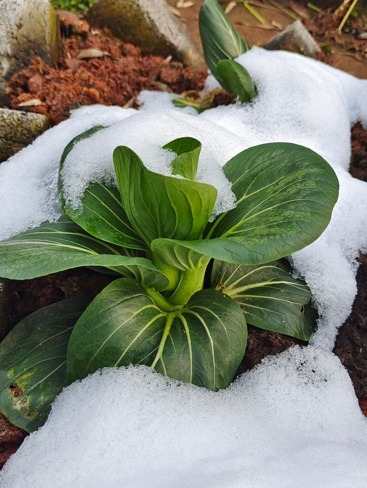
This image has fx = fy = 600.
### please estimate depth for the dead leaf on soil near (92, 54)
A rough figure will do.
roughly 78 centimeters

